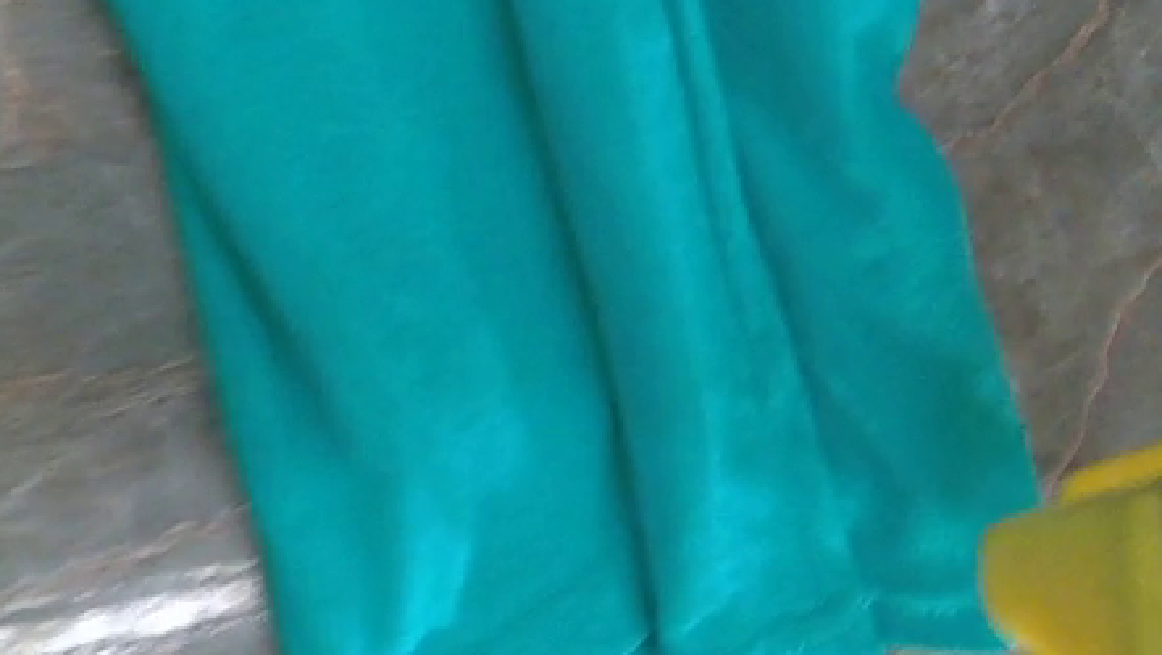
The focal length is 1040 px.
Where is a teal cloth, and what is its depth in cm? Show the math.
Location: (519, 19)
Edges: (193, 275), (894, 90)
Size in the image = √((894 - 193)² + (275 - 90)²) = 725 px
Actual size ≈ 12.7 cm
Distance from the camera = focal length × actual size / size in the image = 1040 × 12.7 / 725 = 18.2 cm
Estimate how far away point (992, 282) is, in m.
0.23
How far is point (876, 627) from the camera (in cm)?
19.7
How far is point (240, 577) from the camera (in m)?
0.17
